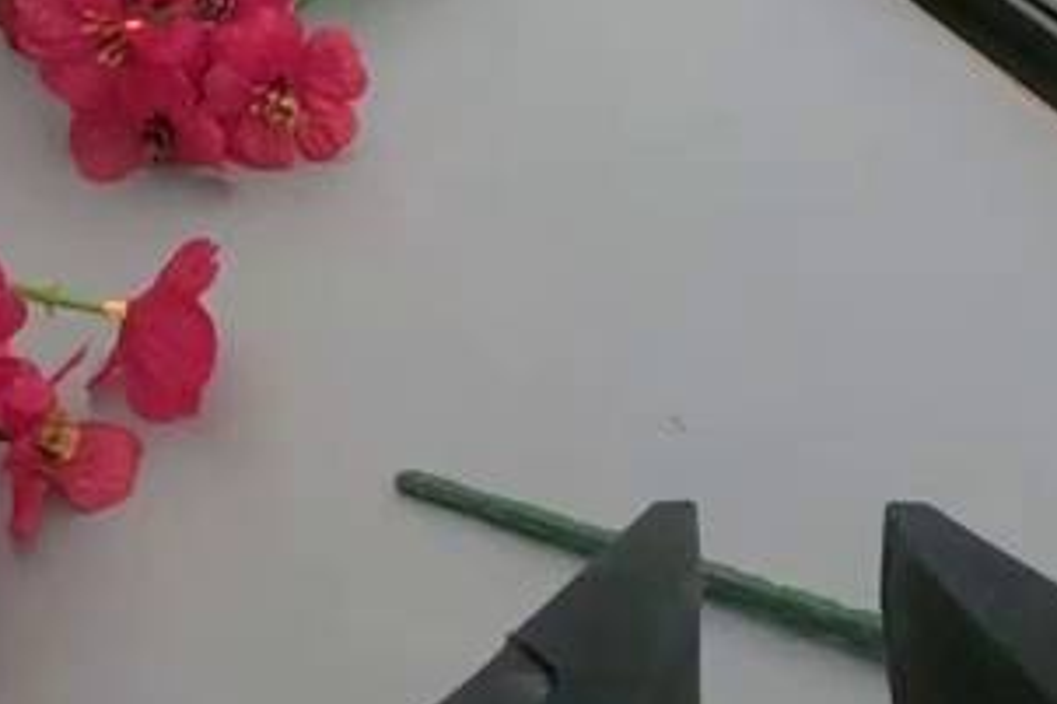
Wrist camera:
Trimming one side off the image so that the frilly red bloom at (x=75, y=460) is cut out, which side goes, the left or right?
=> left
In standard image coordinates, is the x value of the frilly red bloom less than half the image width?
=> yes
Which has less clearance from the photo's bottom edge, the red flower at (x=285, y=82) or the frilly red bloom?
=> the frilly red bloom
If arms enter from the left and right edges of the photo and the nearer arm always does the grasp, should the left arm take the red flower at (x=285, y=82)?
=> yes
